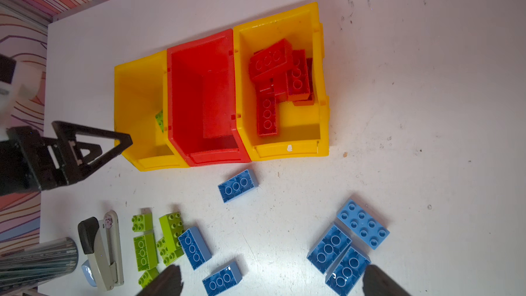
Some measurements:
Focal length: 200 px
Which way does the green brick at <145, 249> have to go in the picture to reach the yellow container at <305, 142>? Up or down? up
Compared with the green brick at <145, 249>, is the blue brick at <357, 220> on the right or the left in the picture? right
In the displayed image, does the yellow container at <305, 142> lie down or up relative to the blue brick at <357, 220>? up
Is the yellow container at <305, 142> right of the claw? yes
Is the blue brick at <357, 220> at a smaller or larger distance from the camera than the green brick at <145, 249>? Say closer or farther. closer
